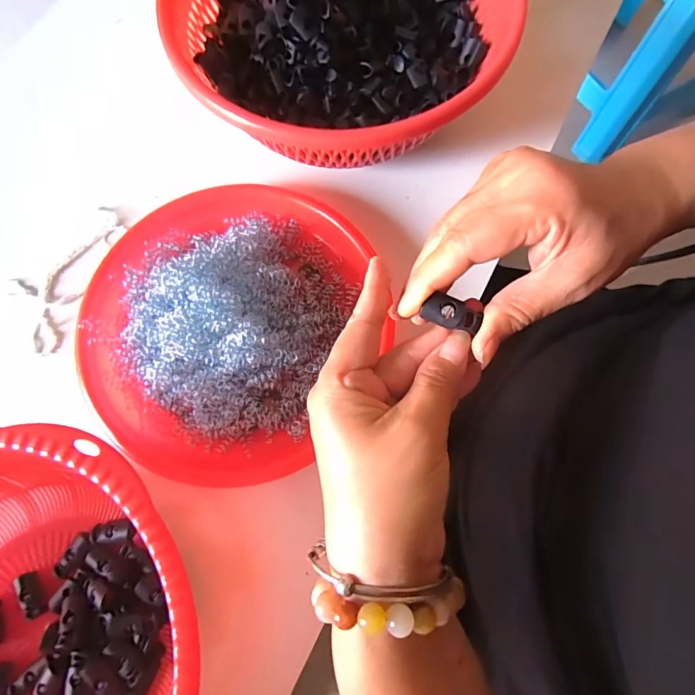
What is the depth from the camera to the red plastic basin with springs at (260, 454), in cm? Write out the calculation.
Edges: (224, 186), (224, 487)
Physical span parallel to the image plane ~ 22.1 cm
Apparent span = 487 - 186 = 301 px
Focal length ~ 400 px
Depth = focal length * physical span / apparent span = 400 * 22.1 / 301 = 29.4 cm
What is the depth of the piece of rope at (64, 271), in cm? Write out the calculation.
Edges: (112, 207), (32, 350)
Physical span parallel to the image plane ~ 13.7 cm
Apparent span = sqrt((112 - 32)**2 + (350 - 207)**2) = 164 px
Depth = focal length * physical span / apparent span = 400 * 13.7 / 164 = 33.4 cm
